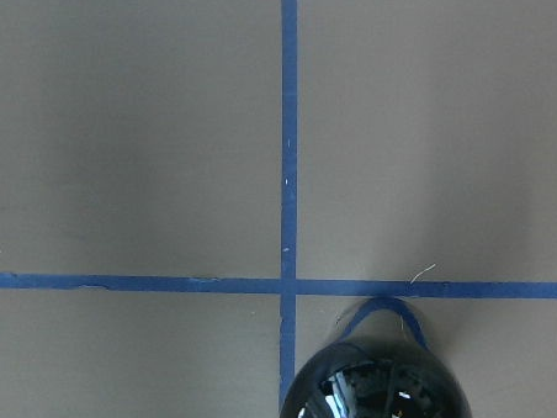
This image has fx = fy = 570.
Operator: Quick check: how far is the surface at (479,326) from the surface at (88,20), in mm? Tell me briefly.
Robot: 323 millimeters
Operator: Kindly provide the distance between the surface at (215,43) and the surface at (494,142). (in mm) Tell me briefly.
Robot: About 188 millimeters, straight-line.
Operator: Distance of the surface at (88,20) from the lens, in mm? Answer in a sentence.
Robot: It's about 396 millimeters away.
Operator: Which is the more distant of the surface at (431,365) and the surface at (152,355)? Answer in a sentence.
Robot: The surface at (152,355) is farther.
